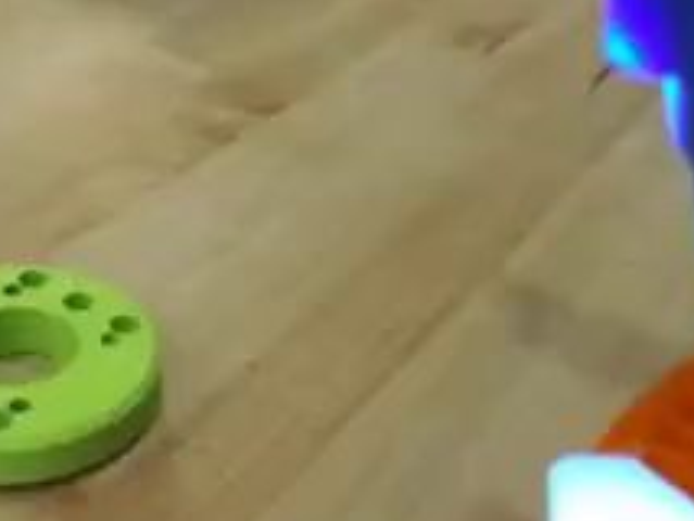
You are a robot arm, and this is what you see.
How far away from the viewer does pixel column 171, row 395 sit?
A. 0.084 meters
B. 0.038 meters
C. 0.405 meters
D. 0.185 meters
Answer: C.
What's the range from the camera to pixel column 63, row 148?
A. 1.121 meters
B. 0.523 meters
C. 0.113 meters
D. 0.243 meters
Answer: B.
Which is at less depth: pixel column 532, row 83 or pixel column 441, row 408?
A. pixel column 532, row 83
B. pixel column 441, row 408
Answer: B.
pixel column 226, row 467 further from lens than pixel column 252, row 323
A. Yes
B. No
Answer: B.
